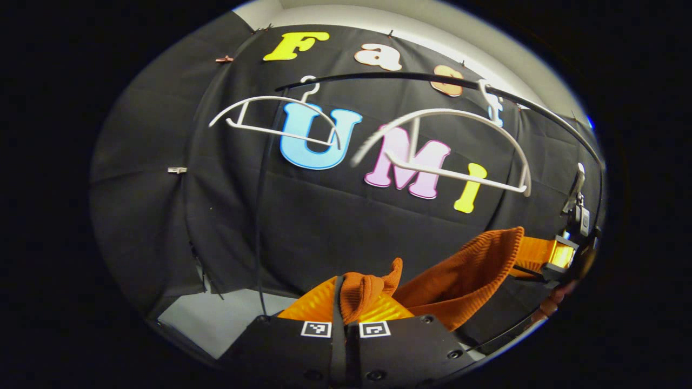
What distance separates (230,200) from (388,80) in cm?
98.6

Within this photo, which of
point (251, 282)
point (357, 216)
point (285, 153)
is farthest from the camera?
point (251, 282)

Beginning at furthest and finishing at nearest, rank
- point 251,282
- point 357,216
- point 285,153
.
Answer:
point 251,282
point 357,216
point 285,153

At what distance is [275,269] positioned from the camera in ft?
2.72

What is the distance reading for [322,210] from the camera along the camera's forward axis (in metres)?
0.71

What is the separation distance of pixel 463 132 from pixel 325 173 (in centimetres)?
70.1

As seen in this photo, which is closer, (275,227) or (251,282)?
(275,227)

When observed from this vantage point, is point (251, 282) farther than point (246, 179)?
Yes

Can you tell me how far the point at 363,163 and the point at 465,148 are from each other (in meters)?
0.53

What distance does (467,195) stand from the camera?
717 mm

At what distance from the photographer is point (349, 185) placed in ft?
2.27

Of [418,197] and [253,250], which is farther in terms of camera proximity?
[253,250]

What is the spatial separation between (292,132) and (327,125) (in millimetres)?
146

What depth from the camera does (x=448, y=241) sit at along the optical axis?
76.8 cm

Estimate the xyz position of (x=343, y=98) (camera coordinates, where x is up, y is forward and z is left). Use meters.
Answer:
(0.484, 0.627, 0.015)

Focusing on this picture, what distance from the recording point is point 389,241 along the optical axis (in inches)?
29.78

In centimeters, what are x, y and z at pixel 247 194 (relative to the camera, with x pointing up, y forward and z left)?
(1.8, 69.7, 45.2)

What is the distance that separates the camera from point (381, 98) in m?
0.63

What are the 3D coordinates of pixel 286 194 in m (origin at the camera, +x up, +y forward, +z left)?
(0.019, 0.691, 0.249)

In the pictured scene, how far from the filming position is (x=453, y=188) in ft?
2.30

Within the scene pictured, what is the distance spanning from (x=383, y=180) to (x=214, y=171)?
0.79 meters

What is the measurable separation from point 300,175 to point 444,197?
646 mm

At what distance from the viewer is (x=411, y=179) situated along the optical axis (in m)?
0.69
